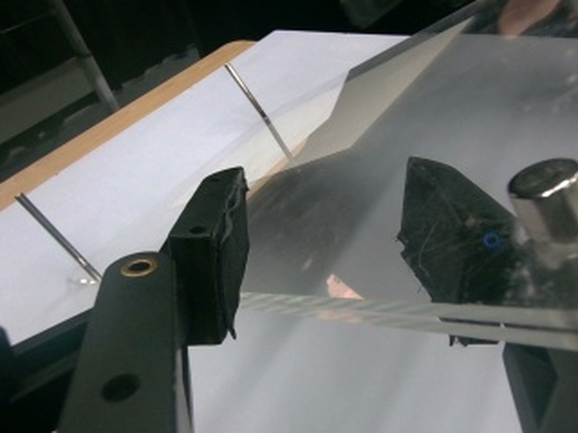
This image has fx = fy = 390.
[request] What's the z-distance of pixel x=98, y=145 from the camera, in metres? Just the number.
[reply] 0.488
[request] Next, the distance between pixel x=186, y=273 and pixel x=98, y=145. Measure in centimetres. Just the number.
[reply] 46.9
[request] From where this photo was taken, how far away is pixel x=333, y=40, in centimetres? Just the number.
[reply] 55.8
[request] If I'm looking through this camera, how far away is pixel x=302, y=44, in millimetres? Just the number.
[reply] 571
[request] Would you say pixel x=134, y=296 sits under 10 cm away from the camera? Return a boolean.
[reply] True
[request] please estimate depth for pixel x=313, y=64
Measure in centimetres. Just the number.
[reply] 50.8
